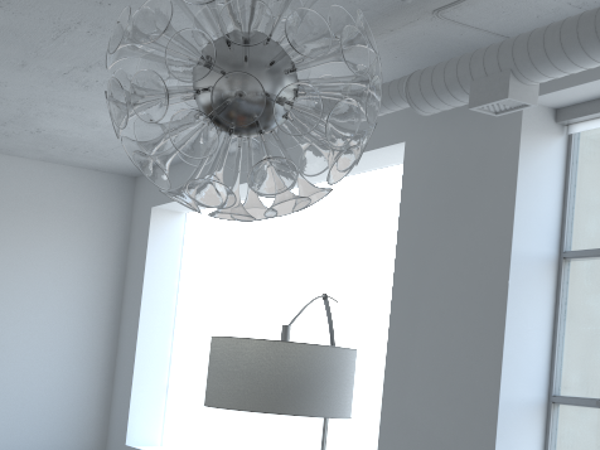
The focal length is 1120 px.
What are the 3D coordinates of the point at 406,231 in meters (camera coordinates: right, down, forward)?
(0.64, 0.04, 6.73)

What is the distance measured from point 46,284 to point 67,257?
0.33m

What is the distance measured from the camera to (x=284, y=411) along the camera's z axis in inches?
121

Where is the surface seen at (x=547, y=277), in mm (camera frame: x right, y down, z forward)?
(1318, 280, 5859)

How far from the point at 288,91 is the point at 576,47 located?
8.83 feet

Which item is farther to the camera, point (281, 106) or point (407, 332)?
point (407, 332)

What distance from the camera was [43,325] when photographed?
1100cm

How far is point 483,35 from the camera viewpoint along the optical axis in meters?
5.83

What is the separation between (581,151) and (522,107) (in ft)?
35.3

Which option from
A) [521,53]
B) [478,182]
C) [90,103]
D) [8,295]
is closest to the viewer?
[521,53]

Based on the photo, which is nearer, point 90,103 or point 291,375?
point 291,375

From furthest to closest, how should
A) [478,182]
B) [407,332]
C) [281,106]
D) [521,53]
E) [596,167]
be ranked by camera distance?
[596,167] > [407,332] > [478,182] > [521,53] > [281,106]

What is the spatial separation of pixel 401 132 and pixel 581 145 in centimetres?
901

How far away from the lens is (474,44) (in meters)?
6.00

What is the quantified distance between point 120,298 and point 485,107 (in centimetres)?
694

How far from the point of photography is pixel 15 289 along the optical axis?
10.9m

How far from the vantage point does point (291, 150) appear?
27.4 feet

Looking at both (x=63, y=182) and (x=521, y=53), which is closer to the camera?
(x=521, y=53)

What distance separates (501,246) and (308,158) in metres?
3.55

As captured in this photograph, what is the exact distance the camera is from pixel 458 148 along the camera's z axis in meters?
6.36

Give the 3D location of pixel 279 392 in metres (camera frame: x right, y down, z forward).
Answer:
(-0.06, 0.46, 3.07)

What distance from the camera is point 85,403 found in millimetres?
11121

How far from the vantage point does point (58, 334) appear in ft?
36.3
